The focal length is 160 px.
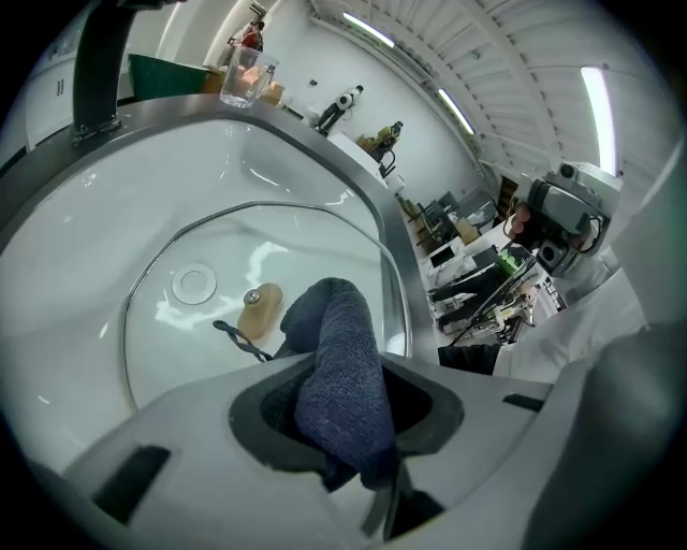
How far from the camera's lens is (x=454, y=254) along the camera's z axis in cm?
219.1

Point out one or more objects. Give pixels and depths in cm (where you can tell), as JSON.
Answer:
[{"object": "white sink", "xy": [268, 149], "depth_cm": 21.4}, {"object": "dark blue cloth", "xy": [337, 345]}, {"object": "glass pot lid", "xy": [204, 321]}]

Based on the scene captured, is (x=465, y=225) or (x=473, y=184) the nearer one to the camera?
(x=465, y=225)

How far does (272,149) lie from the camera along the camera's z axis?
0.709 ft

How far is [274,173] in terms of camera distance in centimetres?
23.6

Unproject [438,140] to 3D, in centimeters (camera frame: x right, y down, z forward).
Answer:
(238.7, -328.2, 294.2)

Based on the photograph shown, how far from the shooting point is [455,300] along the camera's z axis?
215.1 cm

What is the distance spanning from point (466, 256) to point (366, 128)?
3612 millimetres

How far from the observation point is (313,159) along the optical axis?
23.7 cm

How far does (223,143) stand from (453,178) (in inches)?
209.68

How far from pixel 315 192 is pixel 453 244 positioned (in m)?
2.770

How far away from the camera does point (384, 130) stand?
2.578m

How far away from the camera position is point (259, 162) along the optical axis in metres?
0.219

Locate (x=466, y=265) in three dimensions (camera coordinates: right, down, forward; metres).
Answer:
(1.908, -0.124, 2.110)

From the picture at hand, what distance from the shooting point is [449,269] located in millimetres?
2223

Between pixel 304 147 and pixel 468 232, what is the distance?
3.325 metres

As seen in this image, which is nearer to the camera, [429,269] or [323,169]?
[323,169]
